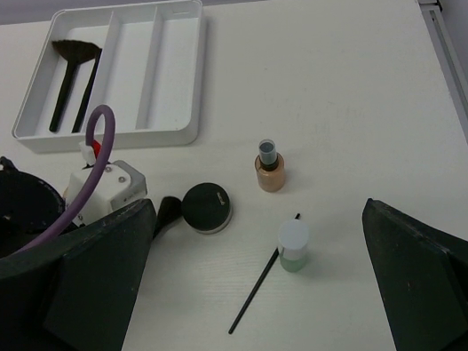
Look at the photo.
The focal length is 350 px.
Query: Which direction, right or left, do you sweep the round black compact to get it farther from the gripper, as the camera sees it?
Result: Left
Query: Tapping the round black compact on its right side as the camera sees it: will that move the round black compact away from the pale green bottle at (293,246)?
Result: Yes
